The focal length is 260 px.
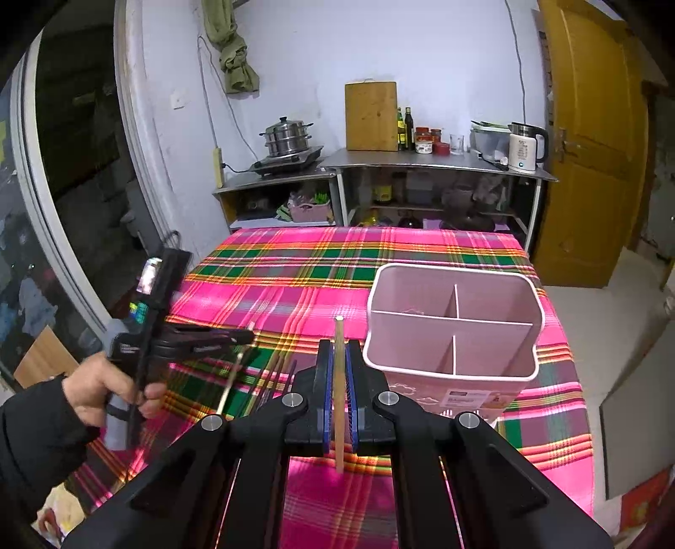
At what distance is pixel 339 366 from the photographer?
0.116 metres

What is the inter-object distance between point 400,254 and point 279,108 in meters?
1.510

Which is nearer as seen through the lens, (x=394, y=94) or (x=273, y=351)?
(x=273, y=351)

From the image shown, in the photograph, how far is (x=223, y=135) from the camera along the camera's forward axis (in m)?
1.294

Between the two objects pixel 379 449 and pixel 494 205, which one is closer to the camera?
pixel 379 449

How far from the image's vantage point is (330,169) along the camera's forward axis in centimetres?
118.4

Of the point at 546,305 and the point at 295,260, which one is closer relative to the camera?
the point at 546,305

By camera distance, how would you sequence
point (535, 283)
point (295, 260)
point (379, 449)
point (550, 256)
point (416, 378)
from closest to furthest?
point (379, 449) < point (416, 378) < point (535, 283) < point (295, 260) < point (550, 256)

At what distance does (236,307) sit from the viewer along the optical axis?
43.8 centimetres

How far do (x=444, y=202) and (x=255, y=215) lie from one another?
1135 millimetres

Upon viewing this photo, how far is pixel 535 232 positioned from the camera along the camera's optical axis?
1159mm

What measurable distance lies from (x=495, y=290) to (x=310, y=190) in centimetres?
123.1

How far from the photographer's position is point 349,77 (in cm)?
120.0

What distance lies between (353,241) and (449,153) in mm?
1101

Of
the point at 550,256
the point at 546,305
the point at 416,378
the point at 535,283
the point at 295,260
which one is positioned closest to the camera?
the point at 416,378

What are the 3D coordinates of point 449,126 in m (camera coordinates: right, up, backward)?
(0.676, 0.929, -1.228)

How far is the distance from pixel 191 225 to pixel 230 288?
1.028m

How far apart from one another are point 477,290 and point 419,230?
387 millimetres

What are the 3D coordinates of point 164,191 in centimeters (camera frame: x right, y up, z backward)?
(-87.6, 47.2, -105.8)

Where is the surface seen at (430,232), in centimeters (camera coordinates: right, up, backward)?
(22.0, 11.9, -56.9)

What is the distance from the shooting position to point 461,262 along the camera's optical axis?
1.514ft

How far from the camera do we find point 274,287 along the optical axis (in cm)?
47.0

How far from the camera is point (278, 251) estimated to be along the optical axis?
22.96 inches
